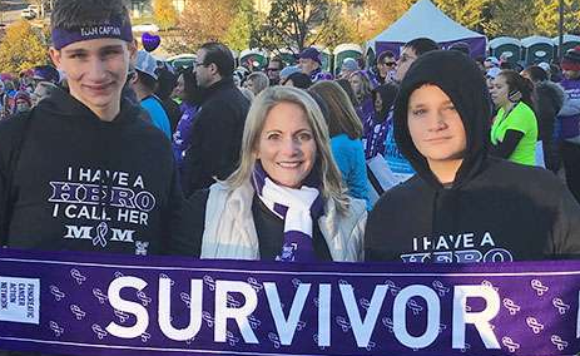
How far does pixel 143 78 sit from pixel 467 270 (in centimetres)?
497

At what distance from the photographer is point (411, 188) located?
2.73 m

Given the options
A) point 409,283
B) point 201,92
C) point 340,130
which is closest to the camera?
point 409,283

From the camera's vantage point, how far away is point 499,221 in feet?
8.54

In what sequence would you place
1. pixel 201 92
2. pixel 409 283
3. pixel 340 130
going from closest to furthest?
pixel 409 283, pixel 340 130, pixel 201 92

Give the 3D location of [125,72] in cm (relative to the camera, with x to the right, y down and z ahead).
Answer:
(-62, -40, 287)

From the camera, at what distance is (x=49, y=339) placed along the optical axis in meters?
2.74

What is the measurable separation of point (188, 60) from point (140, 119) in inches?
1347

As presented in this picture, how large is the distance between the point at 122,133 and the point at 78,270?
52 cm

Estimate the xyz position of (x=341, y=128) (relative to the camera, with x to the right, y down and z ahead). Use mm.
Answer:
(362, -350, 5471)

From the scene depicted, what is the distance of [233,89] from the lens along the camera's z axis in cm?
647

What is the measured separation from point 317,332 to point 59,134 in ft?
3.81

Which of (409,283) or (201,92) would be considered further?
(201,92)

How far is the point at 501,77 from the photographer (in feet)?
23.3

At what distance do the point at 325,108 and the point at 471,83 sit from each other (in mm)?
2566

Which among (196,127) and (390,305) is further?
(196,127)

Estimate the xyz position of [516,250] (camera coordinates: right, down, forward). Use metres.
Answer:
(0.77, 0.24, 2.63)

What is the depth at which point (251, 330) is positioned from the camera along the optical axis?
2763mm

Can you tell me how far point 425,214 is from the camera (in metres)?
2.65

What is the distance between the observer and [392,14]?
6508cm

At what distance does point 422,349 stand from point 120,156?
1275 millimetres

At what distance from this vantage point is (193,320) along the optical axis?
2.79m

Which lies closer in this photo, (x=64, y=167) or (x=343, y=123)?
(x=64, y=167)
